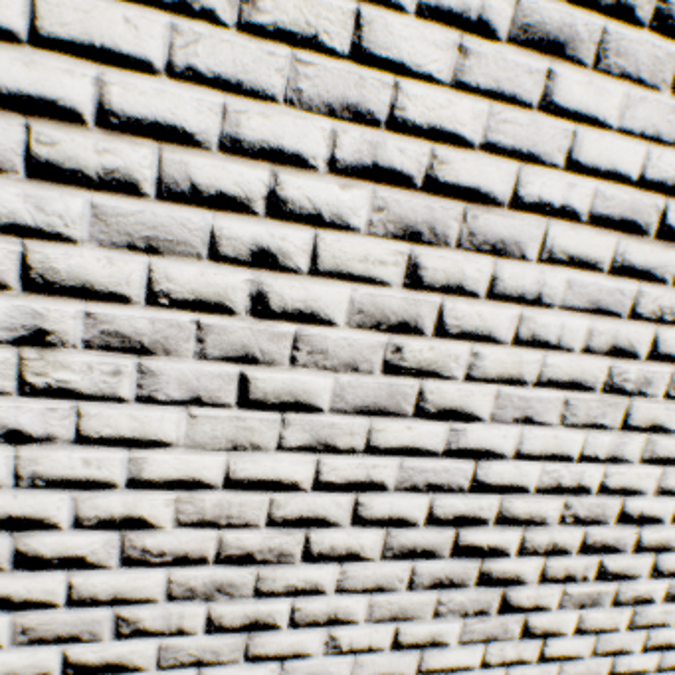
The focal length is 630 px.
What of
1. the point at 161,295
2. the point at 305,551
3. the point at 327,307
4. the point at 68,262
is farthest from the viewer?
the point at 305,551

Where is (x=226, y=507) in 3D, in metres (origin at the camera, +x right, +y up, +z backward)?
(-0.30, -0.46, -1.64)

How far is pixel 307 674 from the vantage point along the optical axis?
1.89 metres

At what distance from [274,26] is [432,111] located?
413mm

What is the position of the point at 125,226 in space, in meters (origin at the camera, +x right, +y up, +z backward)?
(-0.46, 0.23, -1.38)

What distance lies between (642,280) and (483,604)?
1.14m

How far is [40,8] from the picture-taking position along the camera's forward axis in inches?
48.6

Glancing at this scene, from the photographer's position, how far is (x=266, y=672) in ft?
6.00

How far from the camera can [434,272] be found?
169 centimetres

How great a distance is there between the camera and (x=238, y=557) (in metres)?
1.69

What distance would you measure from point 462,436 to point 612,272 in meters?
0.63

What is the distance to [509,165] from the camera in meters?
1.69

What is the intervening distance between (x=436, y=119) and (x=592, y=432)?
1.10 m

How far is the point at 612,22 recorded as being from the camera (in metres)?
1.70

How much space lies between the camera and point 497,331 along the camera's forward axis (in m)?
1.81

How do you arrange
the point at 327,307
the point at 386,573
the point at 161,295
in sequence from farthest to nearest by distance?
the point at 386,573, the point at 327,307, the point at 161,295

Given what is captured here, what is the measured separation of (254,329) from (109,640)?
3.10 feet

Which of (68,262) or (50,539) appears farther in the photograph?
(50,539)

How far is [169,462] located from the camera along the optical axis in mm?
1545

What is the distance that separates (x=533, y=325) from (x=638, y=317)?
0.37m

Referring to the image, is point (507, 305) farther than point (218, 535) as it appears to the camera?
Yes

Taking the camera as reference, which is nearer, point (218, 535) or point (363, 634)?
point (218, 535)

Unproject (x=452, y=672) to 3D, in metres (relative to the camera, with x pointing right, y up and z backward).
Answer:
(0.40, -1.18, -2.12)
